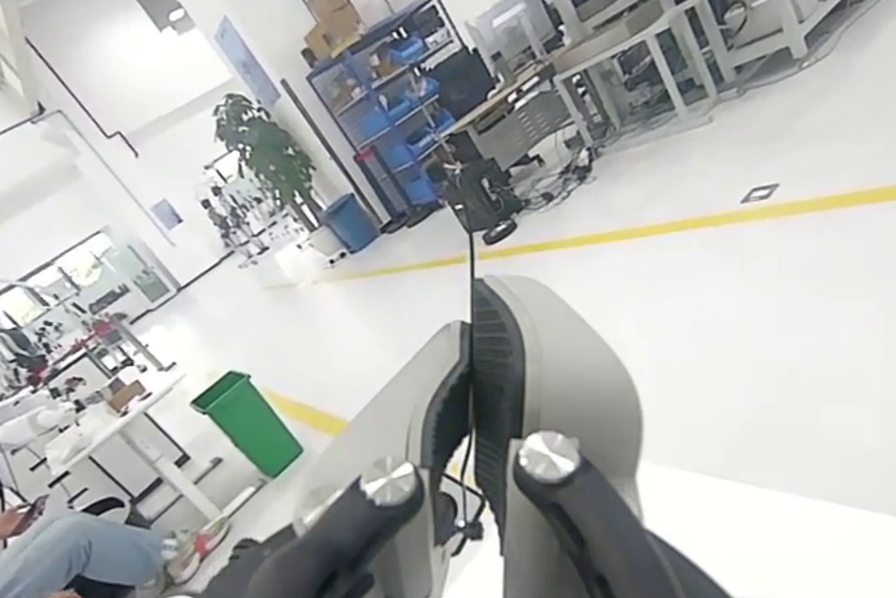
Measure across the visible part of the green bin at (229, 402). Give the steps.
Physical size ≈ 49.3 cm
Opposite edges: (211, 383), (291, 462)
Apparent size = √((291 - 211)² + (462 - 383)²) = 112 px
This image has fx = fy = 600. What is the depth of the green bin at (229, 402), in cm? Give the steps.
Depth = focal length × physical size / apparent size = 600 × 49.3 / 112 = 264.1 cm
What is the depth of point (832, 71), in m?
3.00
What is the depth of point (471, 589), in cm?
57.3
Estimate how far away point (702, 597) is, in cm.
7.5
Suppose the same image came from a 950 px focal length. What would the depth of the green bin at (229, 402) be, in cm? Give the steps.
Depth = focal length × physical size / apparent size = 950 × 49.3 / 112 = 418.2 cm
